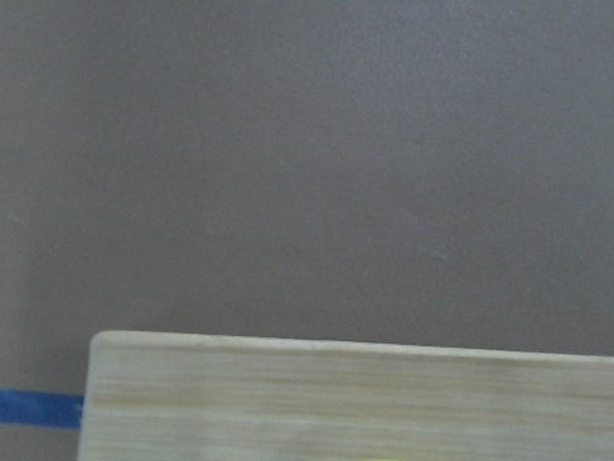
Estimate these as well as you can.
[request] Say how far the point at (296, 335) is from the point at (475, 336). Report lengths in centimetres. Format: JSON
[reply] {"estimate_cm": 5.7}
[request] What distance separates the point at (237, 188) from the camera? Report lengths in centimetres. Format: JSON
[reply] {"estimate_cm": 19.6}
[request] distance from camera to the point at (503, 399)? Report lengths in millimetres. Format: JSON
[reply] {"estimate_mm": 164}
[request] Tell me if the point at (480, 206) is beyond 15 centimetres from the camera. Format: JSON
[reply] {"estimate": true}
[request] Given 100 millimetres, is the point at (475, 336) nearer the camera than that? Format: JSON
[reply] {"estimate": false}
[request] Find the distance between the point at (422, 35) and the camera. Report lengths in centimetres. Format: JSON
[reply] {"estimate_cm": 20.2}
